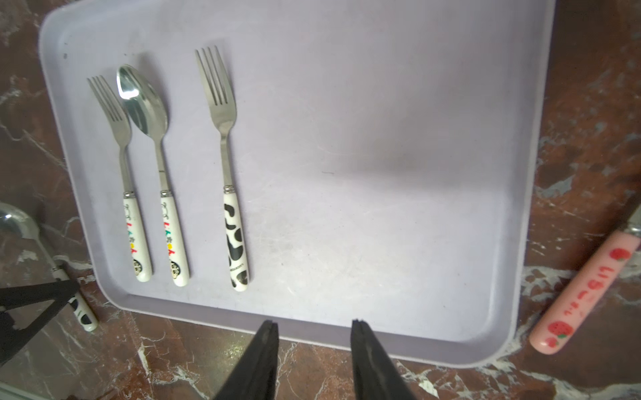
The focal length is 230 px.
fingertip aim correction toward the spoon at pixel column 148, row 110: 0.14 meters left, 0.07 meters up
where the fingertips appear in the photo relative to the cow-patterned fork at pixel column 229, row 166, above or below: below
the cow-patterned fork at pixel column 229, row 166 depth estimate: 0.19 meters
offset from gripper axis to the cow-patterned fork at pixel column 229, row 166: 0.07 meters left, 0.03 meters up
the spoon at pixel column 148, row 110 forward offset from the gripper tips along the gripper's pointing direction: 0.14 meters
